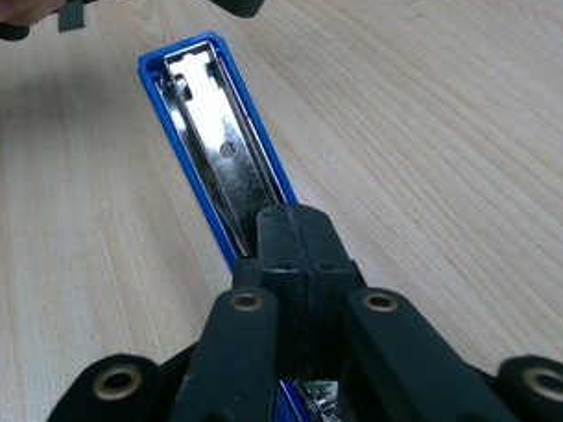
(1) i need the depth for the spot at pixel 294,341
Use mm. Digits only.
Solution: 81
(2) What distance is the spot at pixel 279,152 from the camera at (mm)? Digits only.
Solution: 214
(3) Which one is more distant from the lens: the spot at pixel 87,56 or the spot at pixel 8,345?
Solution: spot at pixel 87,56
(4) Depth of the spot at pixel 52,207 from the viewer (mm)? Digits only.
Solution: 197
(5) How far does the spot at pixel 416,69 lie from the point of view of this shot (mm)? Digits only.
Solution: 250
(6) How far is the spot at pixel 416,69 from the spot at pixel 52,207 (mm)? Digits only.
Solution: 223
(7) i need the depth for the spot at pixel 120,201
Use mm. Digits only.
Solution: 197
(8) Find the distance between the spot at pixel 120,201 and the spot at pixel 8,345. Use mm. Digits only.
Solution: 79
